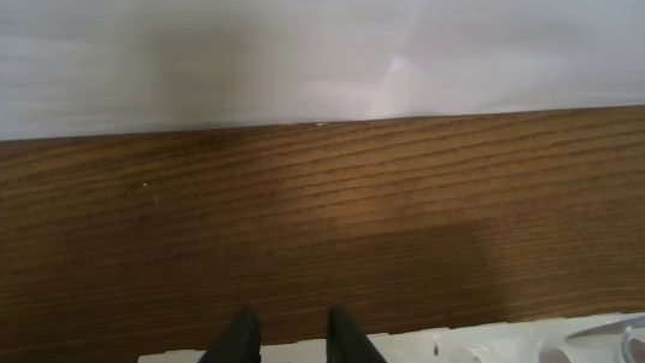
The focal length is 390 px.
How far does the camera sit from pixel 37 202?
0.720 feet

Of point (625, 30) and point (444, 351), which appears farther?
point (625, 30)

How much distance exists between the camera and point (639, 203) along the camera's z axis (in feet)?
0.903

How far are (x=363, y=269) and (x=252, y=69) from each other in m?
0.130

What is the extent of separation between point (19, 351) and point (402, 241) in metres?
0.216

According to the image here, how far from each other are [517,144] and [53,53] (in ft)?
0.950

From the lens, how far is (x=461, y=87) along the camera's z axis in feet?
0.859

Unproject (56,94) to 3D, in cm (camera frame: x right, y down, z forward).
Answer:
(-15.2, -5.0, 21.0)

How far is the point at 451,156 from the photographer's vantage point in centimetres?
27.1

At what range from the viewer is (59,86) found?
20.5cm

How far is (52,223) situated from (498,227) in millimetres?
270

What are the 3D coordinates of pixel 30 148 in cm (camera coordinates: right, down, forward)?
(-18.6, -2.1, 23.3)

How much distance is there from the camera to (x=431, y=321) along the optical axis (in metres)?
0.222

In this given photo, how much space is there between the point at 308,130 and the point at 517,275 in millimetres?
156

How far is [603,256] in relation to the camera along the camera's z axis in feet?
0.835

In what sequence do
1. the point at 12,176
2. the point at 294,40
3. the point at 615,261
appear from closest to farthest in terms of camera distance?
the point at 294,40 < the point at 12,176 < the point at 615,261

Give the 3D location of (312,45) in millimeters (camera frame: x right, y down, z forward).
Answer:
(-5, -72, 208)

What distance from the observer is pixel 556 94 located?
0.286 m

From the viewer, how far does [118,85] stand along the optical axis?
211 mm

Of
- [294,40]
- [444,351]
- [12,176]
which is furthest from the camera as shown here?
[12,176]

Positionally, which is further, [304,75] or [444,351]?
[304,75]

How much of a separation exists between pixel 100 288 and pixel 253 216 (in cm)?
9.4
